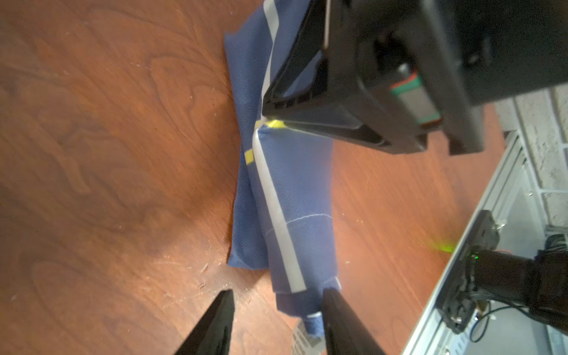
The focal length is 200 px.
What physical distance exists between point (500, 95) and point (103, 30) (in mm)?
211

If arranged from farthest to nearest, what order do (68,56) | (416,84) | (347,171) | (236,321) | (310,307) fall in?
(347,171) > (236,321) > (68,56) > (310,307) > (416,84)

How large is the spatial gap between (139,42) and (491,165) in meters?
0.553

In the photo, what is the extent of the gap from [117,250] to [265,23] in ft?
0.637

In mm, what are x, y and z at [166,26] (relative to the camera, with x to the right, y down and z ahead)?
(-85, -107, 147)

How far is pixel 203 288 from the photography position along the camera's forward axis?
0.159 meters

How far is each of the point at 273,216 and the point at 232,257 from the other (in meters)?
0.072

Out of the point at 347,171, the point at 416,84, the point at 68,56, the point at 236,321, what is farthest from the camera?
the point at 347,171

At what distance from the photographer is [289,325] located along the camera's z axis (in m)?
0.190

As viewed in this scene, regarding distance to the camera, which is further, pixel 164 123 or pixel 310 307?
pixel 164 123

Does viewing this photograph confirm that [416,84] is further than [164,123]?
No

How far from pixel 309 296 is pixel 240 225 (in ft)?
0.277

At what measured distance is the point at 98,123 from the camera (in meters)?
0.132

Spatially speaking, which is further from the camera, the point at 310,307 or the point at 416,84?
the point at 310,307

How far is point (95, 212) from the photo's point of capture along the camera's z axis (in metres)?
0.131

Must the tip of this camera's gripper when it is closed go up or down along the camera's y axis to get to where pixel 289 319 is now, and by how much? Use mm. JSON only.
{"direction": "down", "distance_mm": 75}

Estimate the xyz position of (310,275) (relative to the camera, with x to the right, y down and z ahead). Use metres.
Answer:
(0.016, 0.048, 0.105)

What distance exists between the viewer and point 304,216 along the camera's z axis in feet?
0.387

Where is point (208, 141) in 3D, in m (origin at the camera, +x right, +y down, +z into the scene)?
(-0.059, -0.029, 0.160)

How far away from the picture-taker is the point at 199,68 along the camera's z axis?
157 millimetres

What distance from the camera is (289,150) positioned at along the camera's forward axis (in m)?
0.137

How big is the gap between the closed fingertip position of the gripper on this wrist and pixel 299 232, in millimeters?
30

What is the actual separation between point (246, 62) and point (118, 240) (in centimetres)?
15.6

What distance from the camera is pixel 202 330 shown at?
0.067 m

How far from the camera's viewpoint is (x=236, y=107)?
16.6 cm

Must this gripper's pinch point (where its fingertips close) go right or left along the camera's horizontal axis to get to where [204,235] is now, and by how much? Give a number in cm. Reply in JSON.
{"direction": "left", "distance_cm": 6.1}

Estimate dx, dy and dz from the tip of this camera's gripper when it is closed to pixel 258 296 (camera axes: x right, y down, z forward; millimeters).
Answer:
(-20, 48, 82)
